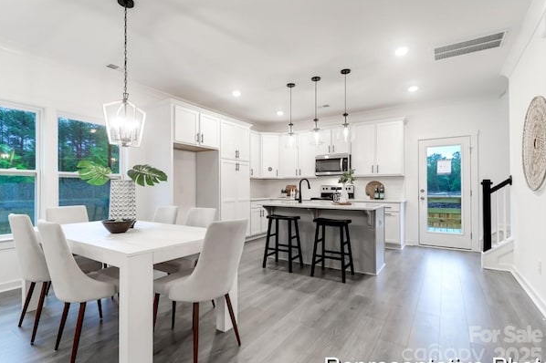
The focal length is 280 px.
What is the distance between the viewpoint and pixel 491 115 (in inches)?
193

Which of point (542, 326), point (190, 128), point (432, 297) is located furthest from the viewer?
point (190, 128)

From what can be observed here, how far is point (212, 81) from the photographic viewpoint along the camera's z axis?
13.8 feet

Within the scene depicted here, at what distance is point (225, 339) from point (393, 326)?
1.35 meters

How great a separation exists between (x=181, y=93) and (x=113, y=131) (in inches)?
103

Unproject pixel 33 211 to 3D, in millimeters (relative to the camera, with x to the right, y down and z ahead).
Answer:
(-2964, 368, 3413)

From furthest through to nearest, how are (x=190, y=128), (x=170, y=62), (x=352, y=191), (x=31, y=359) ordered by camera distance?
(x=352, y=191), (x=190, y=128), (x=170, y=62), (x=31, y=359)

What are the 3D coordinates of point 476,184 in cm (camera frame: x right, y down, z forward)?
(364, 6, 501)

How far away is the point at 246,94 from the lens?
484cm

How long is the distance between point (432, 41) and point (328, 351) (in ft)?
10.8

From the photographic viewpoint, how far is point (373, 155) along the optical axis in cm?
553

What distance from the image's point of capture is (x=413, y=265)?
158 inches

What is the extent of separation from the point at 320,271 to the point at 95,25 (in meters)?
3.83

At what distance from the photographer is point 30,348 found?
1948 millimetres

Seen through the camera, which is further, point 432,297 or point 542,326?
point 432,297

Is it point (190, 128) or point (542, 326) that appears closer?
point (542, 326)

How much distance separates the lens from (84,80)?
3.77 meters

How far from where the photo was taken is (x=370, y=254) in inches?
144

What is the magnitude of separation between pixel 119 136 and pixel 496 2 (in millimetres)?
3450

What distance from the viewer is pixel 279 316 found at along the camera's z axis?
245 cm

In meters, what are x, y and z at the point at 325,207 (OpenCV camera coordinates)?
(0.70, 0.35, 3.70)

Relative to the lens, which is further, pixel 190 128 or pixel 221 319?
pixel 190 128

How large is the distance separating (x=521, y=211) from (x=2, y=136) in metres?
6.05
